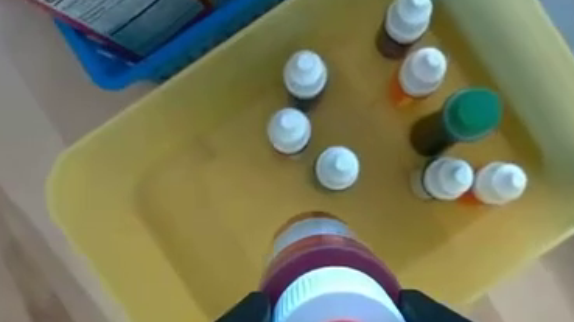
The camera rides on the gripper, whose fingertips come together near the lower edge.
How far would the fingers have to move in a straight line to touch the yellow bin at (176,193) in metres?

I'd put it at 0.156m.

